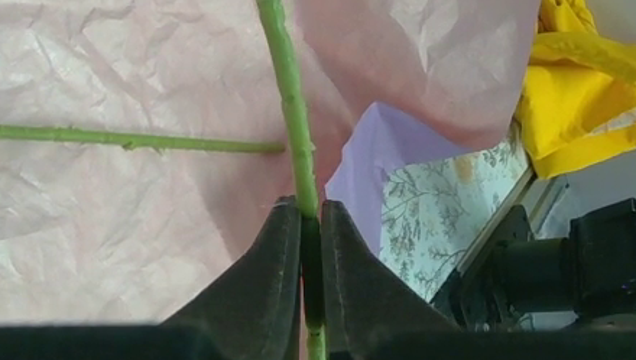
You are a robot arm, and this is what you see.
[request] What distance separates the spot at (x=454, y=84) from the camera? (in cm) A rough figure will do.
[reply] 37 centimeters
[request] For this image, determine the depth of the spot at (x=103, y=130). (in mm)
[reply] 258 millimeters
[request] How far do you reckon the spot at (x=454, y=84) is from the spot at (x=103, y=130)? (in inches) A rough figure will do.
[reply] 8 inches
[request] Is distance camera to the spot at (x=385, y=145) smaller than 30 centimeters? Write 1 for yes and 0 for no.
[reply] 0
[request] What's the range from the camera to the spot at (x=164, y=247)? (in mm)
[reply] 277 millimeters
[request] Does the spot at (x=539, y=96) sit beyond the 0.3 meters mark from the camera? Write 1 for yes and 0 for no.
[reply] 1
